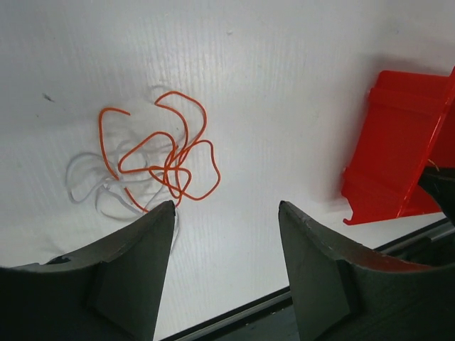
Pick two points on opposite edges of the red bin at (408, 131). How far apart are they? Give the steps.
Actual size ≈ 14.1 cm
Opposite edges: (398, 72), (398, 217)
Apparent size = 217 - 72 = 145 px
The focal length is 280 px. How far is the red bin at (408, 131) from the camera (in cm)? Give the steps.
Depth = focal length * actual size / apparent size = 280 * 14.1 / 145 = 27.2 cm
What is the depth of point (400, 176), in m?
0.27
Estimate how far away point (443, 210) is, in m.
0.29
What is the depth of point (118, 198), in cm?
22.4
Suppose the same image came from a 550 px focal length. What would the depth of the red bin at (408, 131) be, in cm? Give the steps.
Depth = focal length * actual size / apparent size = 550 * 14.1 / 145 = 53.5 cm
